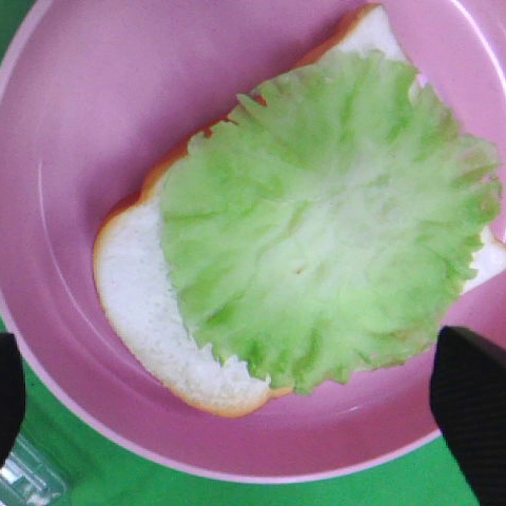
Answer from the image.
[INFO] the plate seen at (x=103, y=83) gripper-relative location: 3.9 centimetres to the left; 5.7 centimetres up; 7.5 centimetres forward
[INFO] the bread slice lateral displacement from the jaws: 2.9 centimetres to the left
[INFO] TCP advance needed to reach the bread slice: 5.6 centimetres
